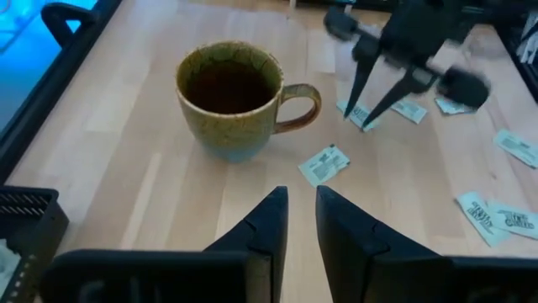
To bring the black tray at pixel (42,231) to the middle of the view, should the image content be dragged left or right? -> right
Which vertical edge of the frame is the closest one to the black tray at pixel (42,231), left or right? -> left
